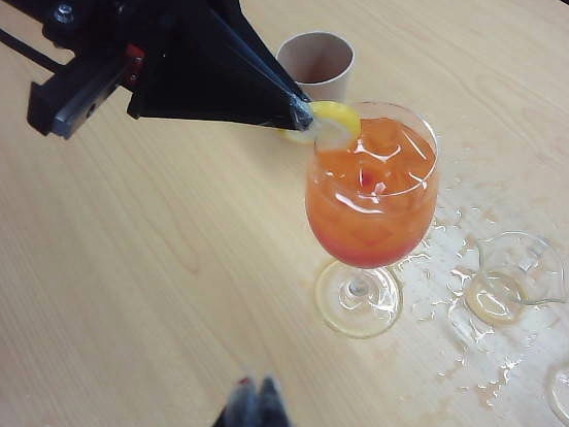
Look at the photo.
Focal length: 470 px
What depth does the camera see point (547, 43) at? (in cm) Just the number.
55.6
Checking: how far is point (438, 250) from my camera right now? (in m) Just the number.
0.425
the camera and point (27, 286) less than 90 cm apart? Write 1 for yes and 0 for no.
1
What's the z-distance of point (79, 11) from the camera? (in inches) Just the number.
7.4
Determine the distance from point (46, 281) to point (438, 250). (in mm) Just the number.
359
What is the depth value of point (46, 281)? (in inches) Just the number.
17.4
